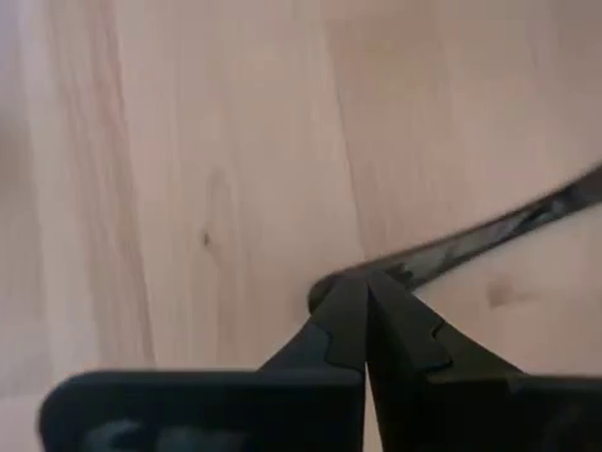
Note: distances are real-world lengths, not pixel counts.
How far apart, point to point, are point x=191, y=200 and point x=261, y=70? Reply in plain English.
About 6.4 cm, straight-line.
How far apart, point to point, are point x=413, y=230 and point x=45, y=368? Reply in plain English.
About 16.9 cm, straight-line.
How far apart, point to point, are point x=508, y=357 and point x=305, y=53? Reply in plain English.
About 15.0 cm, straight-line.
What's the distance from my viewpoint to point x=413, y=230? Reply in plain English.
Approximately 16.3 cm.
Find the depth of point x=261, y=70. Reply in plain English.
17.7 cm or so.
